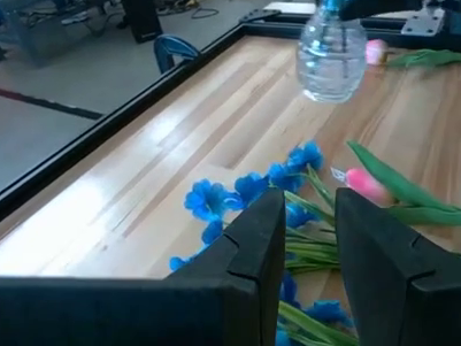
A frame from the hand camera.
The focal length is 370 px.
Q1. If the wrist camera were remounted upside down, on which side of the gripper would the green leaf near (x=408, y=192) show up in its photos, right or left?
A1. left

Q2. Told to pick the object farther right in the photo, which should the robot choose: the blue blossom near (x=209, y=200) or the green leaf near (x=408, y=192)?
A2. the green leaf

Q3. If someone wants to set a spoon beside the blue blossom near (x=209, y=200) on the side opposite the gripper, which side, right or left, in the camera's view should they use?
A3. left

